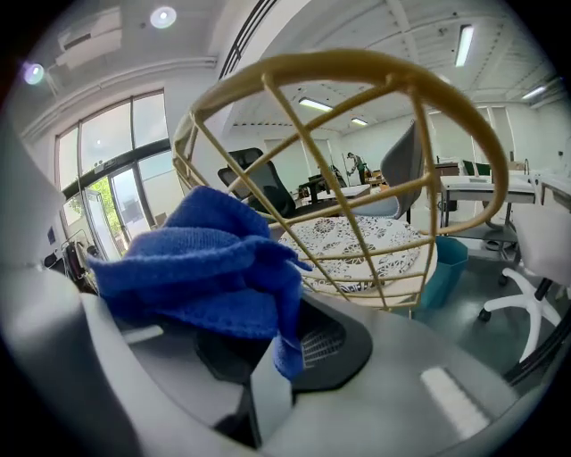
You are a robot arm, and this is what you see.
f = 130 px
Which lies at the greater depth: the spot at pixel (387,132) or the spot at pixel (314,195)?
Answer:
spot at pixel (387,132)
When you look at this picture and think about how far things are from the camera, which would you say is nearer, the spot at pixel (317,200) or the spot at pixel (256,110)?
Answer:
spot at pixel (317,200)
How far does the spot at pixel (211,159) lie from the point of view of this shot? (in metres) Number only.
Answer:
2.68
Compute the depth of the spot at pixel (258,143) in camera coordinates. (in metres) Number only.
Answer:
3.32
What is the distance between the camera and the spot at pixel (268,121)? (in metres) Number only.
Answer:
3.15
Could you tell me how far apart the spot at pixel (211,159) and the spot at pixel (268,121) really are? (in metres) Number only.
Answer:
1.87
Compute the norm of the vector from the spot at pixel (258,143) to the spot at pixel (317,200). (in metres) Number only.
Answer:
3.26
